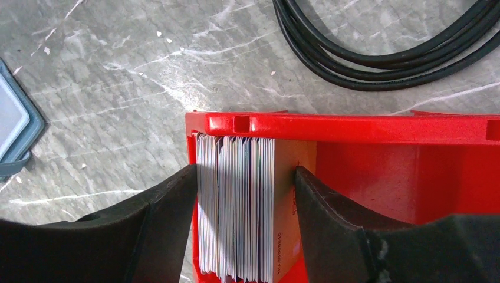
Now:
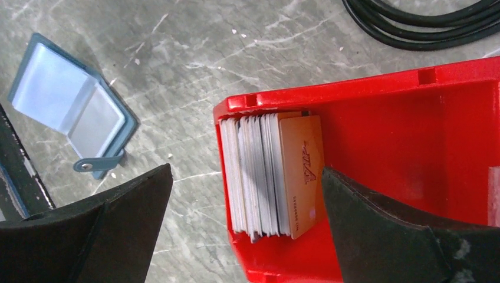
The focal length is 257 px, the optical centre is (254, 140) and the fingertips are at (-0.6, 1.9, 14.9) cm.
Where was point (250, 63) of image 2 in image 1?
[175, 74]
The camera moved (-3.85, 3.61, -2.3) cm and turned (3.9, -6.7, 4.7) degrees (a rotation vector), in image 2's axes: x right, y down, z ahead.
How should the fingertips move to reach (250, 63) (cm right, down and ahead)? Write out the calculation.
In image 1: (175, 74)
Lens distortion: small
Corrected for the turn = (175, 74) rotated by (-3.9, 6.7, -4.7) degrees = (204, 99)
Parallax in x = 204 − 250 = -46 px
Pixels from centre = 204 − 254 = -50 px
Depth = (focal length × move right − pixels from centre × move ahead) / parallax = (257 × (-3.85) − (-50) × (-2.3)) / (-46) = (-989.45 − 115) / (-46) = -1104.45 / (-46) = 24.0 cm
Right of the camera = (x − centre x) × depth / focal length = (250 − 254) × 24.0 / 257 = -0.4 cm
Down from the camera = (y − centre y) × depth / focal length = (63 − 140) × 24.0 / 257 = -7.2 cm
Offset = (right, down, depth) − fingertips = (-0.4, -7.2, 24.0) − (-0.6, 1.9, 14.9) = (0.2, -9.1, 9.1) cm
Is that point where the fingertips would close? no
